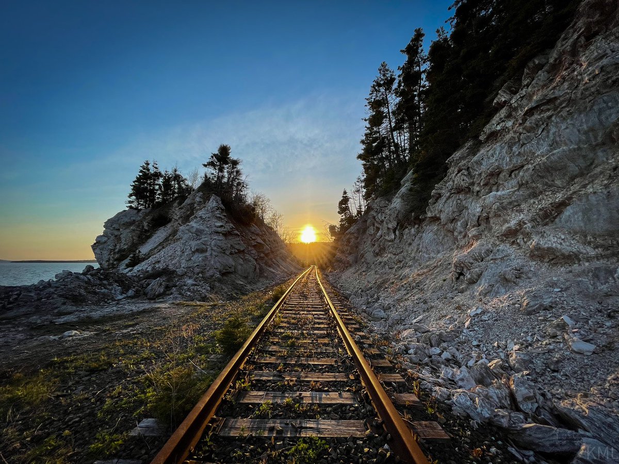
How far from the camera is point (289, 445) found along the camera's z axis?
2.52 metres

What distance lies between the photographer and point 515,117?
29.2 ft

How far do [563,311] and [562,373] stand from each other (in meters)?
1.73

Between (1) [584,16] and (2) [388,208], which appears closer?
(1) [584,16]

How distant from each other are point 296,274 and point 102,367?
90.0ft

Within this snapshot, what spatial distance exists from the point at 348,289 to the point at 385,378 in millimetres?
13732

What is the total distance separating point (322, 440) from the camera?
8.46 feet

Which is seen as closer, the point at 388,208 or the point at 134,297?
the point at 134,297

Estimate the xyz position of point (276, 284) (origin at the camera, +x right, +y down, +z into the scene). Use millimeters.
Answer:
(-2924, 4646, 20125)

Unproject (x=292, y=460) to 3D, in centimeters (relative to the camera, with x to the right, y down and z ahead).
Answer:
(-17, 229, 229)

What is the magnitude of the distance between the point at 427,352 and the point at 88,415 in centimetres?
590

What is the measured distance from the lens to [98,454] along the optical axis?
8.07ft

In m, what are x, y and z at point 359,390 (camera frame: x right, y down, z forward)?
(0.77, 2.43, 3.51)

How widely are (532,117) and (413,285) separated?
7519mm

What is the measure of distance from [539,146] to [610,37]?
3.09 metres

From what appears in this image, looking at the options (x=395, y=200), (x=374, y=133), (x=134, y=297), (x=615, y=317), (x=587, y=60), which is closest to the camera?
(x=615, y=317)

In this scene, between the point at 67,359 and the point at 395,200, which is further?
the point at 395,200

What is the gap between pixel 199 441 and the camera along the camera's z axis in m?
2.52

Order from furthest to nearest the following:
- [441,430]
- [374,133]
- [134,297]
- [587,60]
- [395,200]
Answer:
[374,133]
[395,200]
[134,297]
[587,60]
[441,430]

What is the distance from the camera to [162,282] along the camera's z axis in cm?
1320

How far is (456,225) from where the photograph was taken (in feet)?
34.8

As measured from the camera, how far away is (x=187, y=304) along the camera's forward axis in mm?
10883

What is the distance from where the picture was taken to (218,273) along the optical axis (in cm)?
1669
